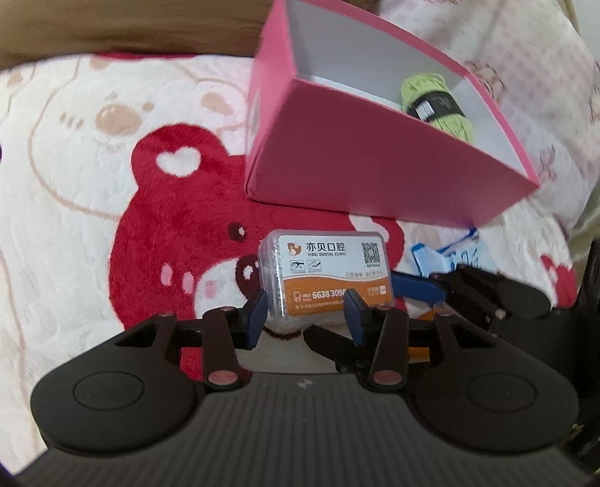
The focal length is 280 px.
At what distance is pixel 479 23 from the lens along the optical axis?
0.824 ft

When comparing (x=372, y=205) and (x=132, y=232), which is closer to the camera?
(x=132, y=232)

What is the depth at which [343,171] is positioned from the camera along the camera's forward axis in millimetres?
180

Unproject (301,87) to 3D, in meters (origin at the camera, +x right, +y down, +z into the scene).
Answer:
(-0.001, -0.066, 0.116)

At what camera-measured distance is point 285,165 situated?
0.557 ft

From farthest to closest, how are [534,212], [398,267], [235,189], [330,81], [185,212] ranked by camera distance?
[534,212]
[330,81]
[398,267]
[235,189]
[185,212]

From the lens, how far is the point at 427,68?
0.300 meters

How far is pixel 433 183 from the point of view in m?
0.198

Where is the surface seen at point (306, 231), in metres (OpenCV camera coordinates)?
(0.002, 0.001, 0.173)

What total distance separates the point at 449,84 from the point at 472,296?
1.046ft

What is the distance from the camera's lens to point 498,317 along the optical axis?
12.7 cm

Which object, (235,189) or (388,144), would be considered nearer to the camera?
(388,144)

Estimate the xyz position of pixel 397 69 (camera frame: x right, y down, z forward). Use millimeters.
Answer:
(122, -210, 304)

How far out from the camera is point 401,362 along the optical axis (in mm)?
65

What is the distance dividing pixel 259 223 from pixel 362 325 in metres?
0.117

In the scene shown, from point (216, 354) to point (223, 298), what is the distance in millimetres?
95

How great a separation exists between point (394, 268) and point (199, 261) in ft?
0.512

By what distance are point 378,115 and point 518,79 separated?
1.288 feet

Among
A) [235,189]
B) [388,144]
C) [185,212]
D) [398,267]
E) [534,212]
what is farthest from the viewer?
[534,212]

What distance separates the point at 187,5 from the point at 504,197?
39.0 centimetres

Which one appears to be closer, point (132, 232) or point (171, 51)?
point (132, 232)

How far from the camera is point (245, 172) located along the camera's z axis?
0.197 metres

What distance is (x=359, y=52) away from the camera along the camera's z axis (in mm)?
283
